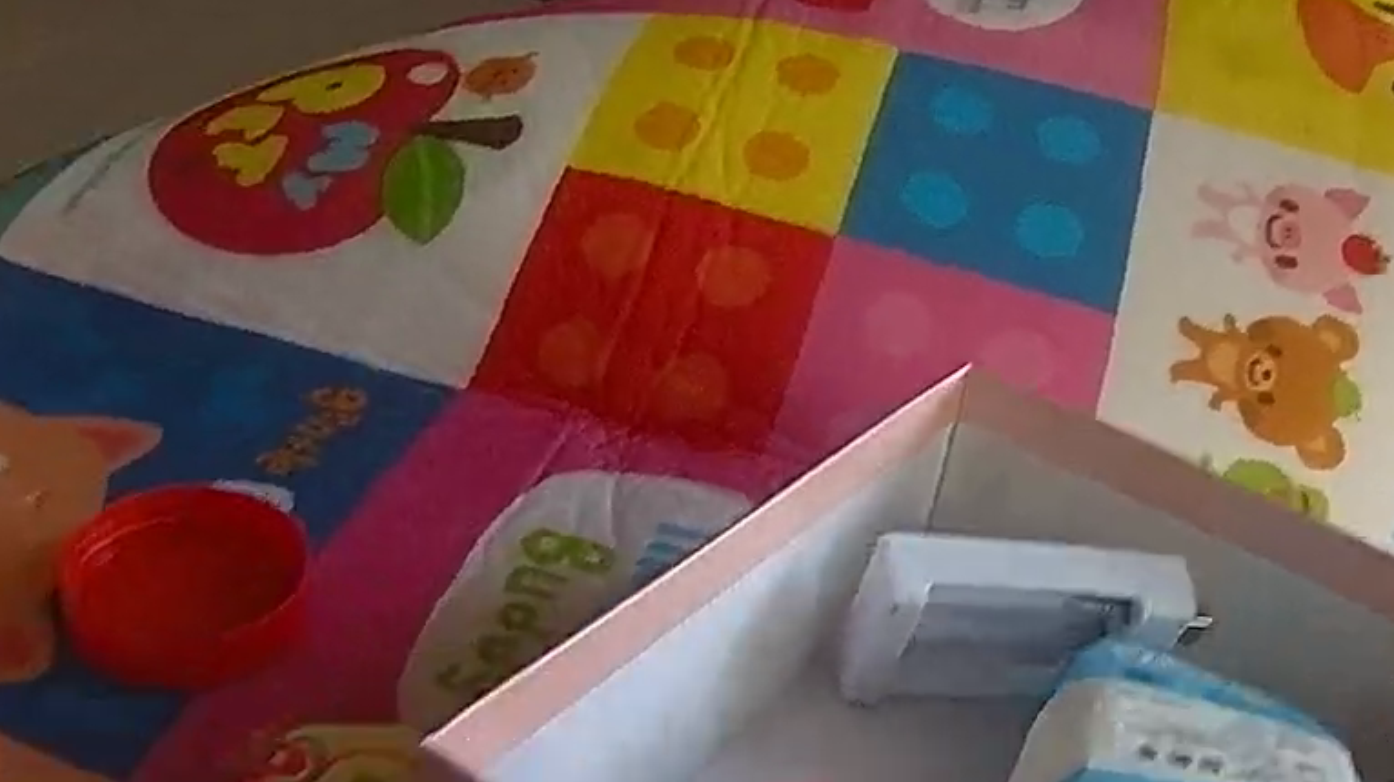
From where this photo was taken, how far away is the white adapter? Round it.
31 centimetres
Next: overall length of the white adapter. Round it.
8 centimetres
